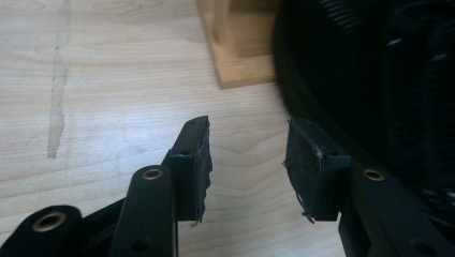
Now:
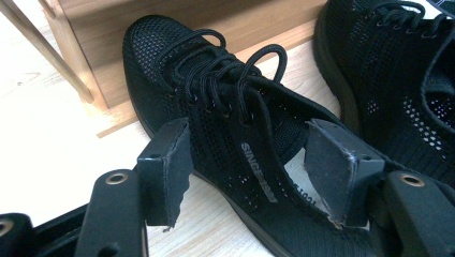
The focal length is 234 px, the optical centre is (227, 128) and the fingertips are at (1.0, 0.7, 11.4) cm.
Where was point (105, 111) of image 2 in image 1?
[236, 60]
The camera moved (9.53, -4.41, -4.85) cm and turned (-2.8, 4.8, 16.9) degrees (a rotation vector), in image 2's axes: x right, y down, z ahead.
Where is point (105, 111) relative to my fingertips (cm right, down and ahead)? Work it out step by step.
Match in image 1: (236, 60)
Lens distortion: small
Corrected for the turn = (236, 60) rotated by (2.8, -4.8, -16.9) degrees = (194, 51)
Disparity in x = 194 - 105 = 89 px
Pixels from centre = 194 - 227 = -33 px
Depth = (focal length · move right - pixels from centre · move ahead) / disparity = (234 · 9.53 - (-33) · (-4.85)) / 89 = (2230.02 - 160.05) / 89 = 2069.97 / 89 = 23.3 cm
Right of the camera = (x - centre x) · depth / focal length = (105 - 227) · 23.3 / 234 = -12.1 cm
Down from the camera = (y - centre y) · depth / focal length = (111 - 128) · 23.3 / 234 = -1.7 cm
Offset = (right, down, depth) - fingertips = (-12.1, -1.7, 23.3) - (1.0, 0.7, 11.4) = (-13.1, -2.4, 11.9) cm
Is that point where the fingertips would close? no
